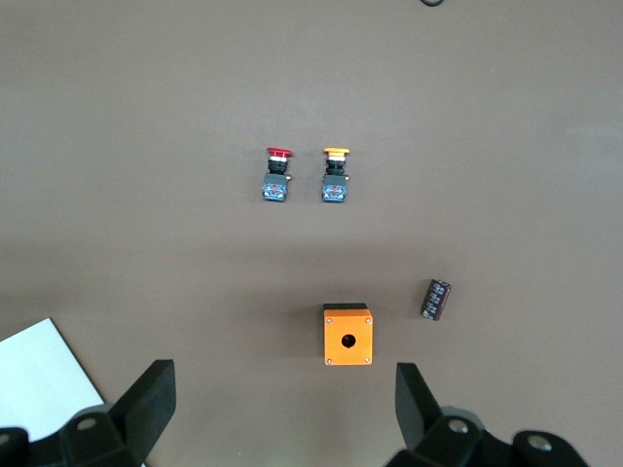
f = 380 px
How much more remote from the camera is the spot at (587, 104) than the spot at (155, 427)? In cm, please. 45.3 cm
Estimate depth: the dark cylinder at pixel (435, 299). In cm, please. 60.3 cm
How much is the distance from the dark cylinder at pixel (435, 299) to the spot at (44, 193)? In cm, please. 64.4 cm
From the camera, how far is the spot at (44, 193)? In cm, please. 58.9 cm
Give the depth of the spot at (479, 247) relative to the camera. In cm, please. 61.4 cm
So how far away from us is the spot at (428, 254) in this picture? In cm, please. 61.4 cm
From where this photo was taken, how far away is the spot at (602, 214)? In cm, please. 60.9 cm
